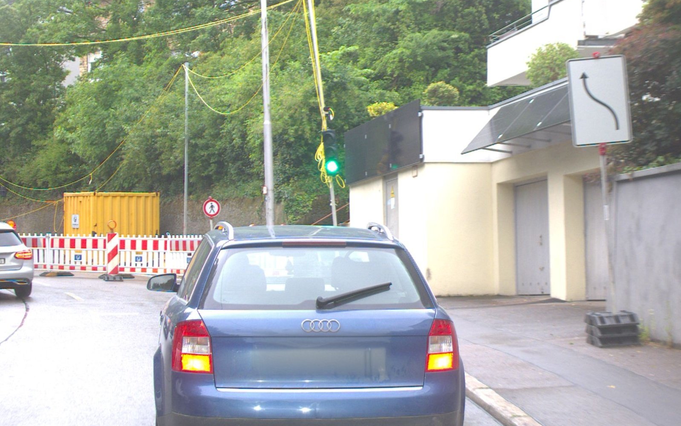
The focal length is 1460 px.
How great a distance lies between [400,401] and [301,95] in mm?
30991

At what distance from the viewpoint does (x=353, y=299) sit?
757cm

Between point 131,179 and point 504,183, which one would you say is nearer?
point 504,183

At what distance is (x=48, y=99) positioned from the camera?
5585cm

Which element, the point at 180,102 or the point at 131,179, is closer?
the point at 180,102

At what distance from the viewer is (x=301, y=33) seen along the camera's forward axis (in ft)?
141

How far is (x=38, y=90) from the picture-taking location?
194 feet

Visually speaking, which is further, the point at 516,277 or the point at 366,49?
the point at 366,49

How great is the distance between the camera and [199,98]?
42502 mm

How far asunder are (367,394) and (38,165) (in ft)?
167

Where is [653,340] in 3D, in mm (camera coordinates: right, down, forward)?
(3240, 1311, 15100)

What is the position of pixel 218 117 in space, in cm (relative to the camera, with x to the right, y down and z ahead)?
(-348, -272, 4158)

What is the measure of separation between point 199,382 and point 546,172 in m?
17.9

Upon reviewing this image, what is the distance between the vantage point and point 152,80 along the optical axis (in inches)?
1902

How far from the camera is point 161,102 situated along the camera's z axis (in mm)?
44176

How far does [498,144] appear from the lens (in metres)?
26.4

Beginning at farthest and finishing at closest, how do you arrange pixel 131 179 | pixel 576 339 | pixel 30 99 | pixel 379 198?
pixel 30 99 > pixel 131 179 > pixel 379 198 > pixel 576 339

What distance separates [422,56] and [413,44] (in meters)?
0.39

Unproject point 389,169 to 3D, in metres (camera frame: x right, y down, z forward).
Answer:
(0.97, -0.84, 28.76)

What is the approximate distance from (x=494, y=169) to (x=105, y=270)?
14430 millimetres

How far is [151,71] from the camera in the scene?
1922 inches

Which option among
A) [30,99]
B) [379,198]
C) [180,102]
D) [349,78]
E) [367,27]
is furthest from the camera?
[30,99]

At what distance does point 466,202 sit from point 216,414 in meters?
19.5
